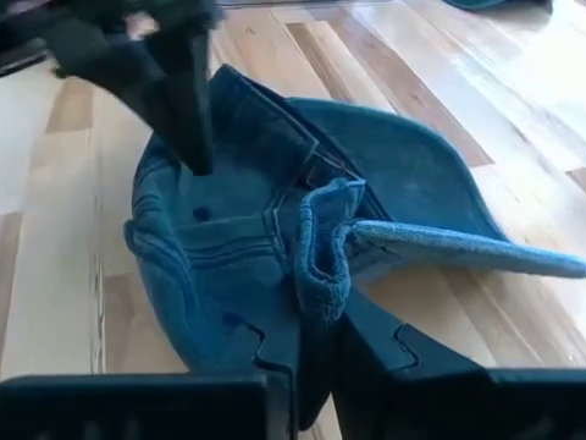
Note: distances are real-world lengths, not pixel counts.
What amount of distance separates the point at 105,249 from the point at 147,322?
51 millimetres

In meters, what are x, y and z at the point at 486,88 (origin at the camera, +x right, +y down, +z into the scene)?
(0.168, -0.114, 0.349)

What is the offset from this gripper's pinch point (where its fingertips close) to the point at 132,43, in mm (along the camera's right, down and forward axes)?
(-73, -92, 52)

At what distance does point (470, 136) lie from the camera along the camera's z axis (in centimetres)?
30.4

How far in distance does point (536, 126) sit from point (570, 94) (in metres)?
0.071

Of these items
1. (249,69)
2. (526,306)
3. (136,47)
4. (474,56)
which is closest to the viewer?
(136,47)

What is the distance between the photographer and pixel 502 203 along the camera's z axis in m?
0.261

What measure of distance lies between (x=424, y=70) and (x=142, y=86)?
0.275 m

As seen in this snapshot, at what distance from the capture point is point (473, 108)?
12.93 inches

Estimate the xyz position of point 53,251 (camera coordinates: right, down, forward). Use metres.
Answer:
(-0.130, 0.017, 0.208)

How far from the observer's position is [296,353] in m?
0.064

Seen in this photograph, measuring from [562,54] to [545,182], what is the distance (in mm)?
209

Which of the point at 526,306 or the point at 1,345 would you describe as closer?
the point at 1,345

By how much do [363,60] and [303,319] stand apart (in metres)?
0.330

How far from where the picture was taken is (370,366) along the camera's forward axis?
0.067 metres

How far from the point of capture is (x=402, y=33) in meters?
0.403

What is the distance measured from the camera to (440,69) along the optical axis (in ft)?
1.196

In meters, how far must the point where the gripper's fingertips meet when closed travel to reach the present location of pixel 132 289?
0.127

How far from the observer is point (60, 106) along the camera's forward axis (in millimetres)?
286

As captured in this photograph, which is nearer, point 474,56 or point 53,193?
point 53,193

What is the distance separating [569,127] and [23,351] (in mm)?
398

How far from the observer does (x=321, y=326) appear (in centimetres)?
8.5

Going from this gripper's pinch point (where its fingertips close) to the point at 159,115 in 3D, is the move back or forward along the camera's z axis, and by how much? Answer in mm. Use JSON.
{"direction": "forward", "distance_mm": 71}

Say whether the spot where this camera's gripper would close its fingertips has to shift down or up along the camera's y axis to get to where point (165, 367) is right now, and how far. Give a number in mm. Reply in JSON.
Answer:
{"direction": "down", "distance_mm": 48}

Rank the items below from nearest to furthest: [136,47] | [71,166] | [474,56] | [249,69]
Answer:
[136,47], [71,166], [249,69], [474,56]

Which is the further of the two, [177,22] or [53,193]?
[53,193]

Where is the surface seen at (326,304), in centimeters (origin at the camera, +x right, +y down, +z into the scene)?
(0.7, 1.8, 8.5)
